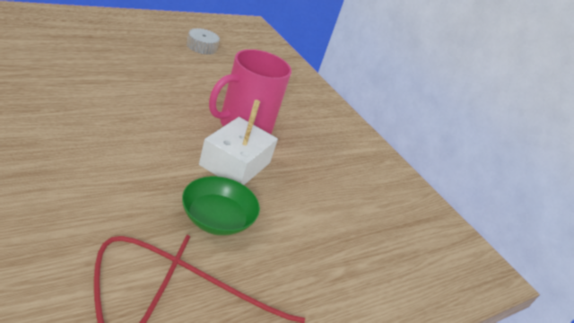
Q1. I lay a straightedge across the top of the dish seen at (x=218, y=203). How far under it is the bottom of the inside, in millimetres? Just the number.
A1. 19

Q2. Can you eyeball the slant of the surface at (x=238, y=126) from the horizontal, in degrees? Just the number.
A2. 0

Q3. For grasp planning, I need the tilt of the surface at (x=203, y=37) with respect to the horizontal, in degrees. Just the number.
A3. 1

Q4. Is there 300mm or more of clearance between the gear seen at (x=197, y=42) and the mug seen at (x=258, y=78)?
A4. no

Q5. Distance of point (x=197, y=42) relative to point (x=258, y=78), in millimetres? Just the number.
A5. 263

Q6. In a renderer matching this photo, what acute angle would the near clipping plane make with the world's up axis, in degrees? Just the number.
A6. 35

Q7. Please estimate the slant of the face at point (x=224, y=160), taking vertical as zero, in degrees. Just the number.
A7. 0

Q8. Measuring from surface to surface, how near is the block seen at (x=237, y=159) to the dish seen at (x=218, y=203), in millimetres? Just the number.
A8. 15

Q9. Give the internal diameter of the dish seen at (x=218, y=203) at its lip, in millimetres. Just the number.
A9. 86

